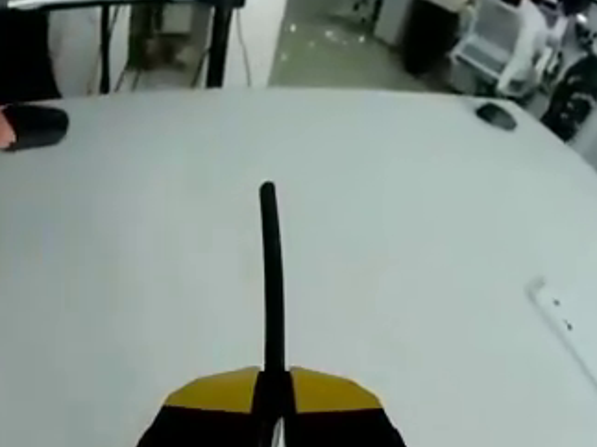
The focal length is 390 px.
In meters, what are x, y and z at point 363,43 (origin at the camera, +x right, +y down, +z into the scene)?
(0.661, -1.723, 3.498)

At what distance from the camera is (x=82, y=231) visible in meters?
0.294

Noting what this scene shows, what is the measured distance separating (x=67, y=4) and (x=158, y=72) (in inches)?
71.09

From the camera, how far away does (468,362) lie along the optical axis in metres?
0.294

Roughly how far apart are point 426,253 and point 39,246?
1.166 ft

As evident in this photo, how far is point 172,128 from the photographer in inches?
17.19

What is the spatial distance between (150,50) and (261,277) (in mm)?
2308

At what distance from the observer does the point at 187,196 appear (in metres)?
0.361

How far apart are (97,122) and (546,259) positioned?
1.898 feet

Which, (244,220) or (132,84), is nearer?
(244,220)

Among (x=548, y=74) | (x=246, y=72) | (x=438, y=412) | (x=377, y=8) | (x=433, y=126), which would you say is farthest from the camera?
(x=377, y=8)

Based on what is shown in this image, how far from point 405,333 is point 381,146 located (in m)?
0.293

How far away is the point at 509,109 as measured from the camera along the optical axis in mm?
866

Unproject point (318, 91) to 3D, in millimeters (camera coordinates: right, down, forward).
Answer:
(36, -213, 613)

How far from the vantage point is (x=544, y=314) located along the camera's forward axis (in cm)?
35.6

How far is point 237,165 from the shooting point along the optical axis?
416 millimetres

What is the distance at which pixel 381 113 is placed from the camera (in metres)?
0.608

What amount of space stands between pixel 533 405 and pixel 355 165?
33.6 cm

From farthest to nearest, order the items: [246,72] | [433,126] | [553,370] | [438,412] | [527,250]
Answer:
[246,72]
[433,126]
[527,250]
[553,370]
[438,412]

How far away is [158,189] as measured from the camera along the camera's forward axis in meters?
0.356

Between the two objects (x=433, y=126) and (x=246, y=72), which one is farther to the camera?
(x=246, y=72)

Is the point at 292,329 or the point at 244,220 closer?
the point at 292,329

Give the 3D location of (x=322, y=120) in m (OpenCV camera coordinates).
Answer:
(0.035, -0.143, 0.539)
